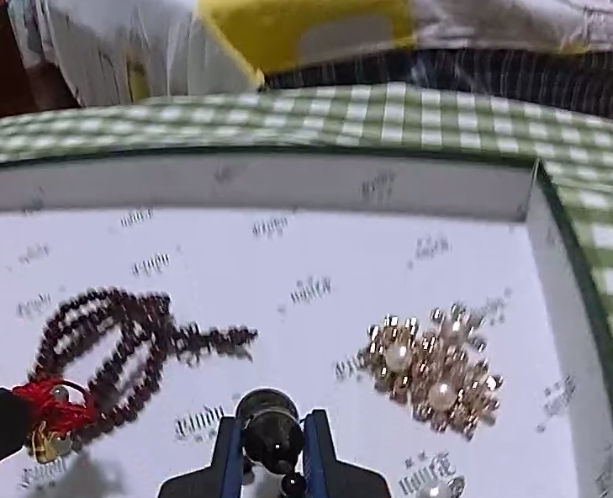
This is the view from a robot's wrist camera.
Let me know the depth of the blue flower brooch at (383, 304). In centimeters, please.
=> The camera can't see the blue flower brooch from here.
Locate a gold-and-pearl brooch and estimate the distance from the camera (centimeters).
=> (436, 369), 16.2 centimetres
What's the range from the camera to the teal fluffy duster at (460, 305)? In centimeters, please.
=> I can't see the teal fluffy duster here.
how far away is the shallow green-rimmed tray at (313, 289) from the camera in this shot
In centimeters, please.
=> 21.1 centimetres.
